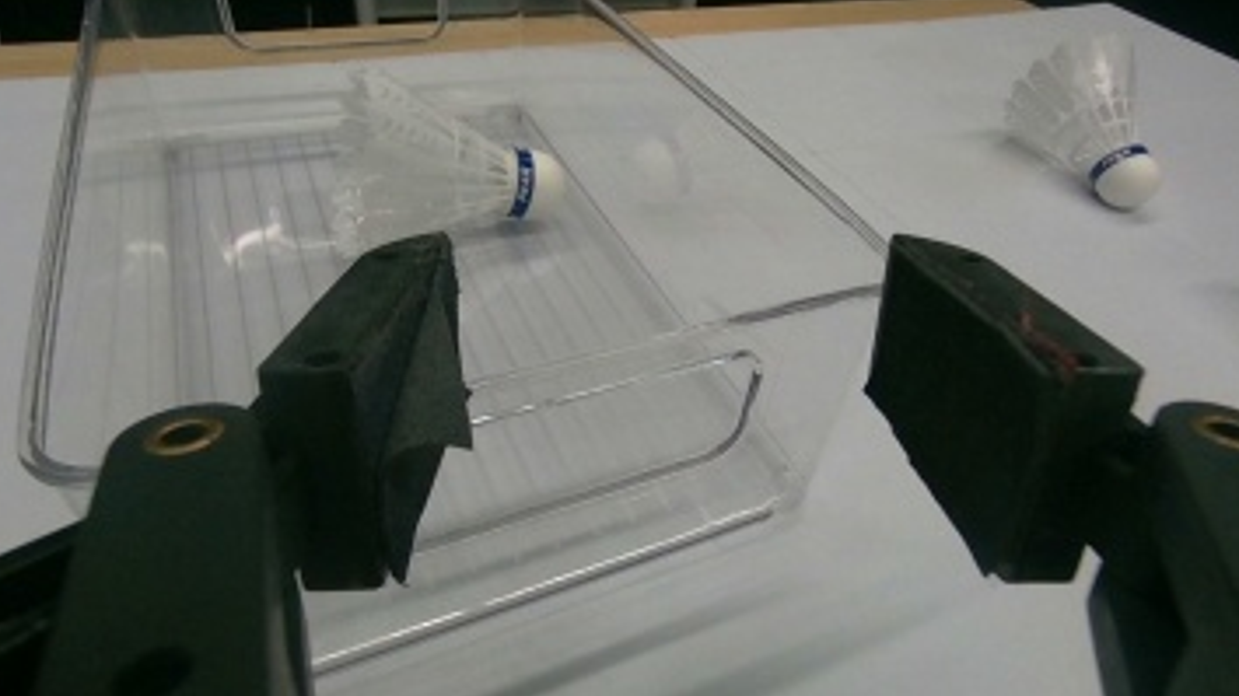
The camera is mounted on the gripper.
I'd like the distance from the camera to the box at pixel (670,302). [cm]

Around 26.8 cm.

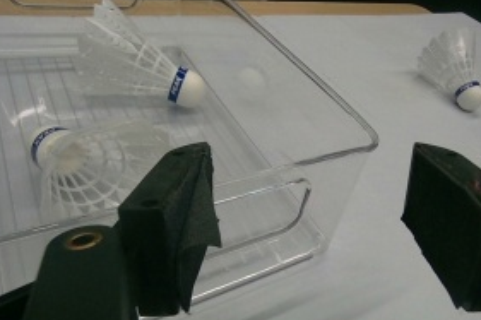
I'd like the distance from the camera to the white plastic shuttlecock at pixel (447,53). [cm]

Around 37.5 cm.

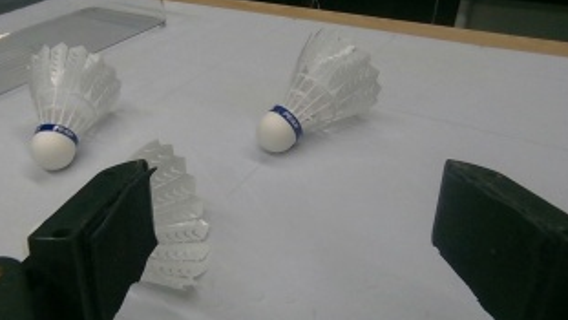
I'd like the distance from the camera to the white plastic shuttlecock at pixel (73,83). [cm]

Around 26.1 cm.

